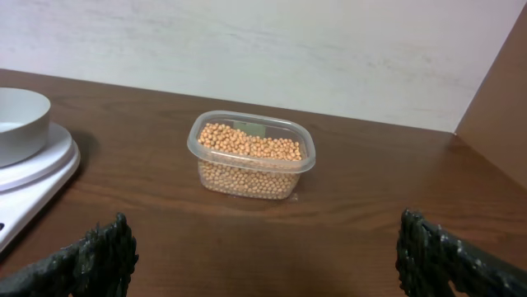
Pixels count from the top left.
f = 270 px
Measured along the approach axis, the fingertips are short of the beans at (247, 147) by 25 cm.
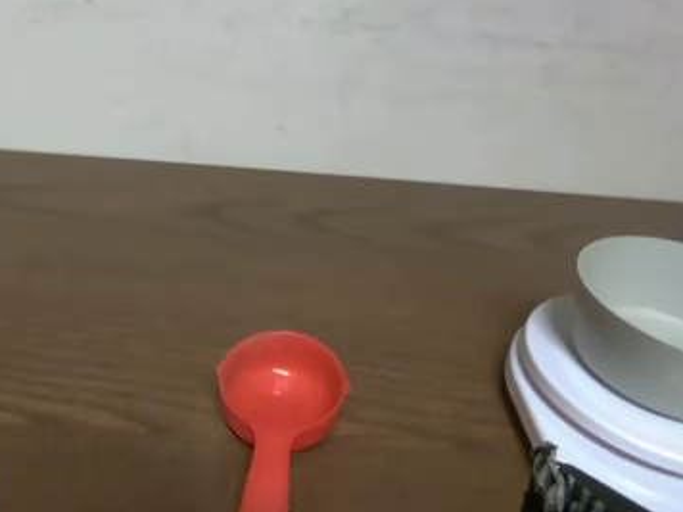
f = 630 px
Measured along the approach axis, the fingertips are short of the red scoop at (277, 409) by 19 cm.
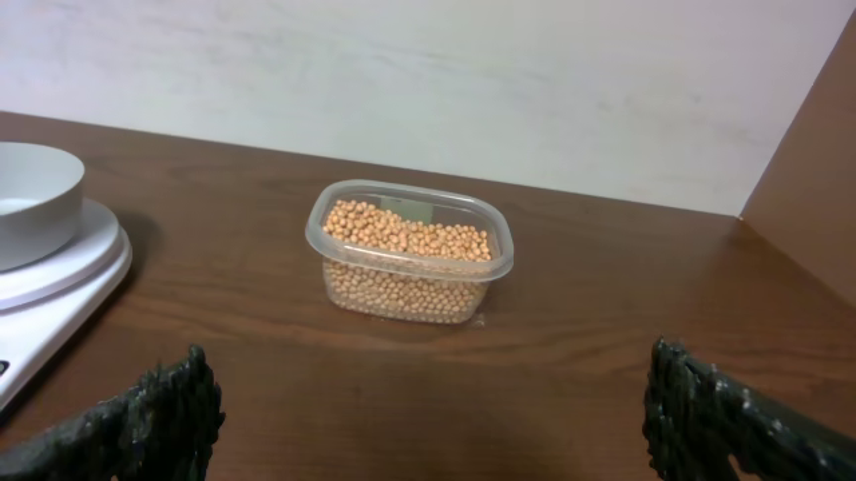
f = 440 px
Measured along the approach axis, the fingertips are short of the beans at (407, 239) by 25 cm.
